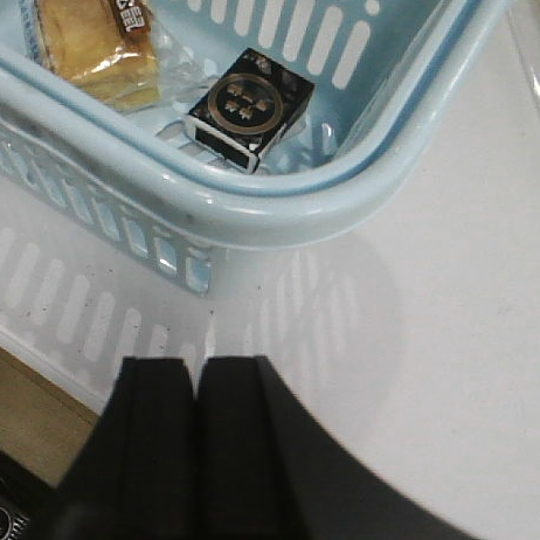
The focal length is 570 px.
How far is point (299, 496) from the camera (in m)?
0.069
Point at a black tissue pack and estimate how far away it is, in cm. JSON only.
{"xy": [249, 108], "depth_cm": 37.1}
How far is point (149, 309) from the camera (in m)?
0.344
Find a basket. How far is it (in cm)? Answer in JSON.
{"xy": [282, 207], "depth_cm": 16.3}
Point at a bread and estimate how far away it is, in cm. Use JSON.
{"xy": [98, 35], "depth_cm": 35.3}
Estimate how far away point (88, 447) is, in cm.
8.4
